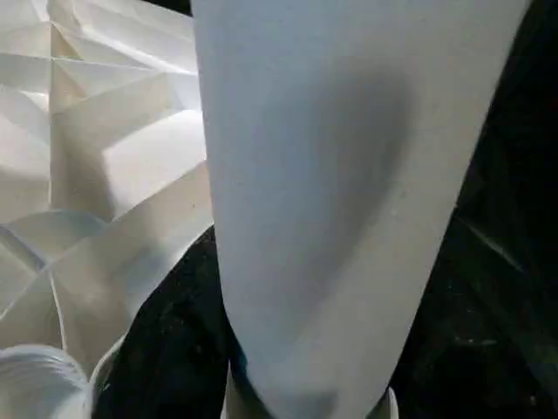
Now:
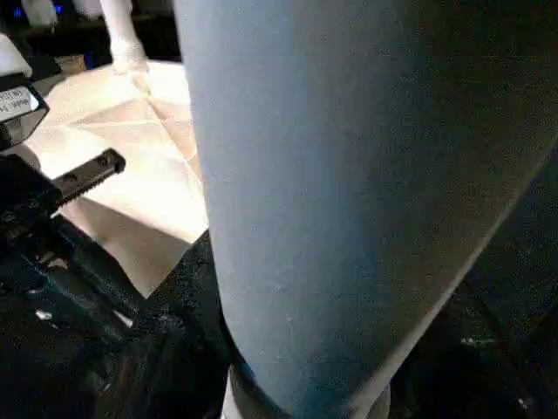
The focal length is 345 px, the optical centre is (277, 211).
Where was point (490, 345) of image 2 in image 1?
on the gripper
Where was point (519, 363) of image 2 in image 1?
on the gripper
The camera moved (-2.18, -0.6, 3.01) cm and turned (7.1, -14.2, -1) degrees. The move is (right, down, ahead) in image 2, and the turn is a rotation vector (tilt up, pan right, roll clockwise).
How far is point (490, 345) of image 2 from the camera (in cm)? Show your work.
Same point in image 1: it moves with the camera, so can't triangulate
Depth by eye ~ 6.7 cm
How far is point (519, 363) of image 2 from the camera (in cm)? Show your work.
Same point in image 1: it moves with the camera, so can't triangulate
Depth by eye ~ 6.4 cm
